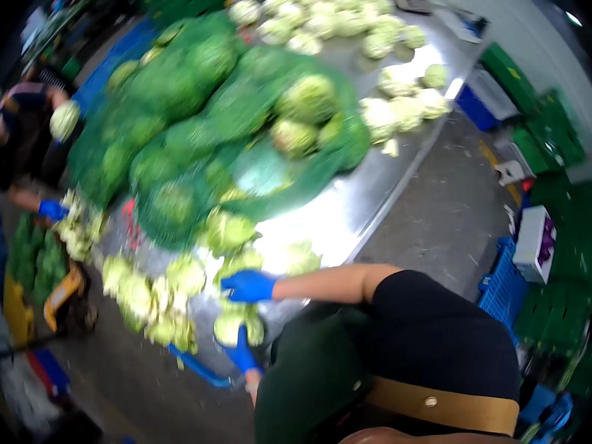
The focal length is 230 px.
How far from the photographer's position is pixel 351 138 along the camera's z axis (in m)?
0.542

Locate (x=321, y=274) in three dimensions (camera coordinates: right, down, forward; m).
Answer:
(0.049, 0.102, 0.435)

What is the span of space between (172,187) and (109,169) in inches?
12.18

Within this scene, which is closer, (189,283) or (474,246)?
(189,283)

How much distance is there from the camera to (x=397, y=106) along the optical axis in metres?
0.613

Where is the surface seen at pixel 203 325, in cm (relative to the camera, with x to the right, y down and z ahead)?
(-29.0, 32.0, 61.4)

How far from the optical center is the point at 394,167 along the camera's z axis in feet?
2.260

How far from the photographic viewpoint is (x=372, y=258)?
1.500 meters

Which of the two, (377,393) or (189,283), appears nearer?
(377,393)

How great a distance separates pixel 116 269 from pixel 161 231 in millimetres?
329

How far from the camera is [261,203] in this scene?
591mm

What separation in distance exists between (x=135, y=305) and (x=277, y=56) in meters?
0.892

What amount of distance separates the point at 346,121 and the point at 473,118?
2036 millimetres

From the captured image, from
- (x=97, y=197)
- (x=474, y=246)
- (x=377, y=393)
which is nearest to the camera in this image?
(x=377, y=393)

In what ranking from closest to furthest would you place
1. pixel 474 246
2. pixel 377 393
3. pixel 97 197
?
1. pixel 377 393
2. pixel 97 197
3. pixel 474 246

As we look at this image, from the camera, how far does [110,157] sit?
1.725 feet

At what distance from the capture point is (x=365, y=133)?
0.547 meters

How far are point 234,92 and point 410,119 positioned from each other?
1.746 feet

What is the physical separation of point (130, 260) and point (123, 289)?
101mm

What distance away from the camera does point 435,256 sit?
149.1 centimetres

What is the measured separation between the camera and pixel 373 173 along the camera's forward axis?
2.237 feet

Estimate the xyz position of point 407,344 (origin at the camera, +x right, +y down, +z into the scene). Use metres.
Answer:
(0.130, 0.142, 0.215)

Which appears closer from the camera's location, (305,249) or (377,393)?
(377,393)
